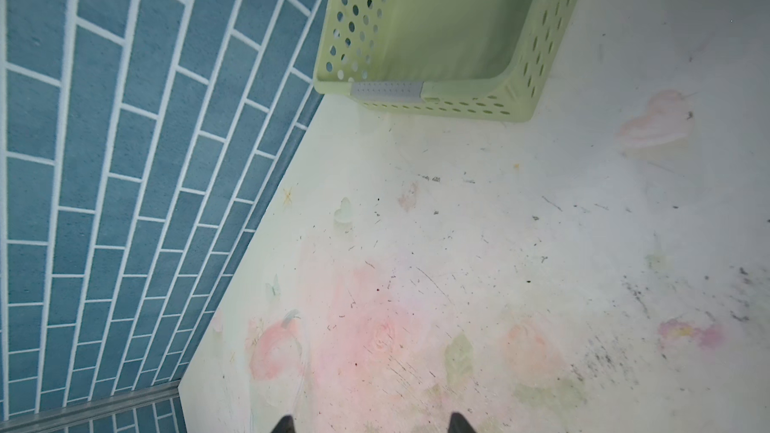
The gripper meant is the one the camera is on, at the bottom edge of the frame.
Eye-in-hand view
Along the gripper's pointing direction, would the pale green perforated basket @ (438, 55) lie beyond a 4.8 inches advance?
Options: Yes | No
Yes
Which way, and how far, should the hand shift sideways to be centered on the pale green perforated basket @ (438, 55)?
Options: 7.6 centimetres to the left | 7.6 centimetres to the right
7.6 centimetres to the right
